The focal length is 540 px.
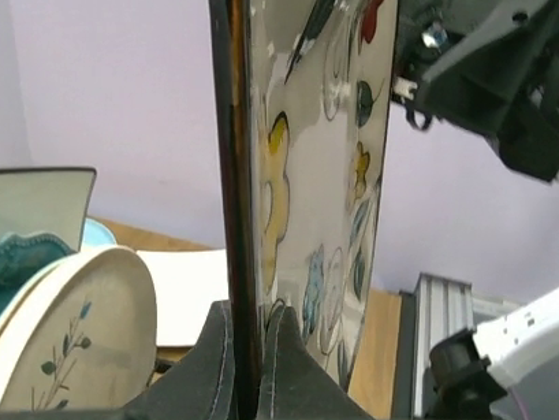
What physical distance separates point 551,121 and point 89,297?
34.6cm

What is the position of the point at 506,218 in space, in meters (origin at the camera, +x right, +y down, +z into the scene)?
(0.369, 0.014, 0.867)

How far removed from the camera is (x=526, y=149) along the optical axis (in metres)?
0.412

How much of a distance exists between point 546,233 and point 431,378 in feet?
1.049

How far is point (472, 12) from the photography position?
1.034ft

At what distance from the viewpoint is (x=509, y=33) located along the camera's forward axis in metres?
0.282

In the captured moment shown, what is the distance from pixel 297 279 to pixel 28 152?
0.966 metres

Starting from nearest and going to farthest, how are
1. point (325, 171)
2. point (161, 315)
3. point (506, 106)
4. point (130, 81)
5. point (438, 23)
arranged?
point (325, 171) → point (506, 106) → point (438, 23) → point (161, 315) → point (130, 81)

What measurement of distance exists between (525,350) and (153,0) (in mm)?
696

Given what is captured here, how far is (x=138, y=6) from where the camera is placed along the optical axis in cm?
82.7

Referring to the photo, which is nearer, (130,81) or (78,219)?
(78,219)

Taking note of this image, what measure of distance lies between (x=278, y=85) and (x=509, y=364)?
0.558 m

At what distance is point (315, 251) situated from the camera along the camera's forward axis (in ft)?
0.573

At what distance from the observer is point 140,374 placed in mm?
377

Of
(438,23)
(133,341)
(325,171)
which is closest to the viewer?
(325,171)

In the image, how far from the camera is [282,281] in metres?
0.141

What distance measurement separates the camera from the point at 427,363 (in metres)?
0.784

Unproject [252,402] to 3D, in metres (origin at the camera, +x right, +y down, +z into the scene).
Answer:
(-0.004, 0.029, 0.078)

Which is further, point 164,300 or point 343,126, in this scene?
point 164,300

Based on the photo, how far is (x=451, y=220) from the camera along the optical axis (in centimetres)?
88.8

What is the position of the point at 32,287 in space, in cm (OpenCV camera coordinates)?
(-12.0, 3.8, 25.6)

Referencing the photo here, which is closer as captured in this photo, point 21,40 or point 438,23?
point 438,23

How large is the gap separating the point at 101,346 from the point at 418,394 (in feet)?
1.770
